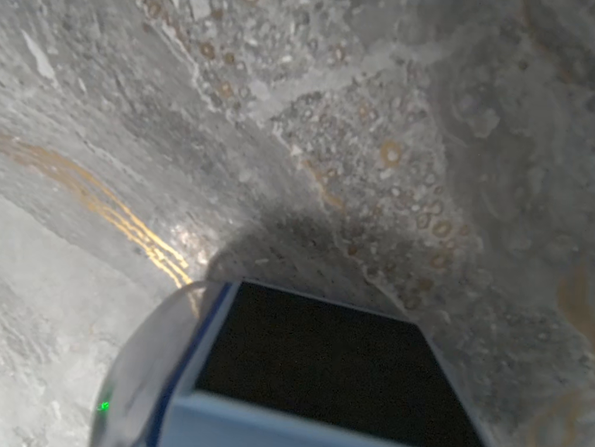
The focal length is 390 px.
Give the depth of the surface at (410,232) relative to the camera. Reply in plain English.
It's about 9.7 cm away.
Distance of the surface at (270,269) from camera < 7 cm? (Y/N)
N
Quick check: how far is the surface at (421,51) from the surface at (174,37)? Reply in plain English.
Just about 5.7 cm.
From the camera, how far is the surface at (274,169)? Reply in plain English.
Roughly 9.8 cm.
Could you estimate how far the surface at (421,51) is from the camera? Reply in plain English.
Approximately 9.1 cm.
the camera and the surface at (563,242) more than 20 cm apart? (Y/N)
N
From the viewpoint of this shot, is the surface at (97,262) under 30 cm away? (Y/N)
Y
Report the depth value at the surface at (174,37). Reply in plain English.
9.5 cm, roughly.
